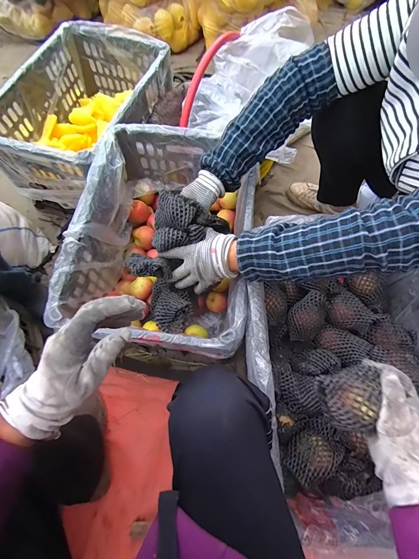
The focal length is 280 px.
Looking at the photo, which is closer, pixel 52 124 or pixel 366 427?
pixel 366 427

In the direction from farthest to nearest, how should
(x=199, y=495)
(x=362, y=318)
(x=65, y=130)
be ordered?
1. (x=65, y=130)
2. (x=362, y=318)
3. (x=199, y=495)

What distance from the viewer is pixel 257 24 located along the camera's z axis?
2.292 feet

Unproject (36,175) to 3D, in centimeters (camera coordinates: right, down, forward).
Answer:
(-46.8, -28.2, 75.5)

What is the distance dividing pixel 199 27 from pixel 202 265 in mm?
1301

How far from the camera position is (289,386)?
0.501m

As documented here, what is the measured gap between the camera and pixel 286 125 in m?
0.532

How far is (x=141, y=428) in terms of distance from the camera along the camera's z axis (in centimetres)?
67.7

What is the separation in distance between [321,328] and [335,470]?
250 mm

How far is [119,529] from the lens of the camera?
60.2 cm

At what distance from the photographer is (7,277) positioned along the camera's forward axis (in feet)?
2.181

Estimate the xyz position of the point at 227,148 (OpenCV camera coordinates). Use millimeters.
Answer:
(33, -245, 520)

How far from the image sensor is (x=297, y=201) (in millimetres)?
915

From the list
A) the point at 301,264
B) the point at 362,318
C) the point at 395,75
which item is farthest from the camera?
the point at 362,318

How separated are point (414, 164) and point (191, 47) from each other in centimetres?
125.0

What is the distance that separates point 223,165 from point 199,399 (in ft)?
1.333

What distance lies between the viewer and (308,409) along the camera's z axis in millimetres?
489

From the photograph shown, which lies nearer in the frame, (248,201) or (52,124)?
(248,201)

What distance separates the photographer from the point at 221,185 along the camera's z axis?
1.749 ft

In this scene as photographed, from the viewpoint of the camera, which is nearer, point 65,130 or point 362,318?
point 362,318

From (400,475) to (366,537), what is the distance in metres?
0.165

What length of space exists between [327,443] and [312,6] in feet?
5.319

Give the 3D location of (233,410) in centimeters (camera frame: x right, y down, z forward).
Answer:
(2.8, 15.0, 31.9)
